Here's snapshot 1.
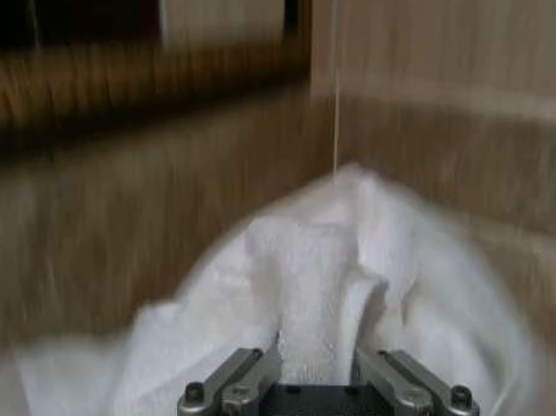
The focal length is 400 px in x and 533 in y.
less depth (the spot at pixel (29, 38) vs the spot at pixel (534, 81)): the spot at pixel (534, 81)
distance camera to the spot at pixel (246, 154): 41.8 cm
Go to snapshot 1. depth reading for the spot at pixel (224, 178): 40.2 cm
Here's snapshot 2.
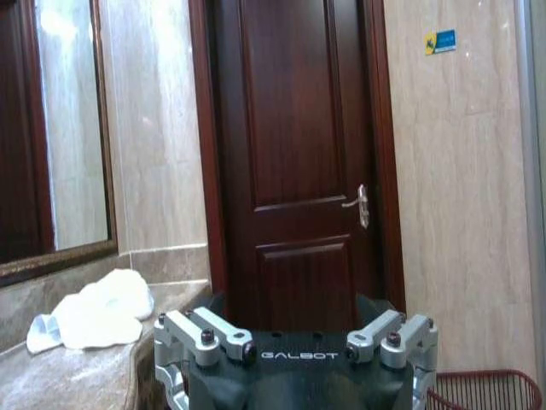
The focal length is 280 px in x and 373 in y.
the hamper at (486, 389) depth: 112.3 cm
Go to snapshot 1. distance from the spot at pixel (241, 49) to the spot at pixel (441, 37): 25.5 cm
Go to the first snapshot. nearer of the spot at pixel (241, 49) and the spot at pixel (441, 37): the spot at pixel (241, 49)
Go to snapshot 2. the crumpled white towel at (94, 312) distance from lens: 75.5 cm
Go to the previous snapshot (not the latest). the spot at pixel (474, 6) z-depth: 45.2 cm
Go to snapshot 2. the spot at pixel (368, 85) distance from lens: 120.7 cm
